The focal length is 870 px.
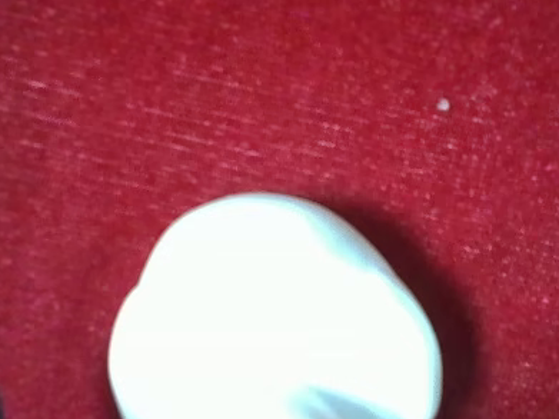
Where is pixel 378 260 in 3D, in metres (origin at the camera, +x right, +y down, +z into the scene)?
(0.013, 0.007, 0.118)

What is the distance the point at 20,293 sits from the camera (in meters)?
0.143

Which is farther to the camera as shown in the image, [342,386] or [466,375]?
[466,375]

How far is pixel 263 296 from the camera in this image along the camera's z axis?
0.111 meters

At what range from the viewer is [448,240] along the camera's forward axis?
0.430 feet

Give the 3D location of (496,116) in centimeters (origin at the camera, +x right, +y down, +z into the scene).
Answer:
(3.1, -1.3, 12.5)

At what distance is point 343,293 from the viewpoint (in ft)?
0.365

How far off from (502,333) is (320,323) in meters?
0.038

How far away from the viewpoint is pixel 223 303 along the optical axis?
112 mm

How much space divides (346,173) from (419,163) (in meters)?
0.011

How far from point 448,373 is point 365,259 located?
34 mm

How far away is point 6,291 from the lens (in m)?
0.143

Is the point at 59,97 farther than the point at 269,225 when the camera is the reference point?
Yes

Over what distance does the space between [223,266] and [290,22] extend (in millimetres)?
38

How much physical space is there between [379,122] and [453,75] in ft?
0.041

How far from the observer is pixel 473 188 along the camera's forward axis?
128 millimetres

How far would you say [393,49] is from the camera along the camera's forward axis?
0.407 ft

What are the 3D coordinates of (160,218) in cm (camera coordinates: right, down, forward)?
(-1.8, 0.1, 13.6)

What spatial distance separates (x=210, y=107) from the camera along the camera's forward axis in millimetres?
130

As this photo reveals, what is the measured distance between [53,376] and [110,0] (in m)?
0.063
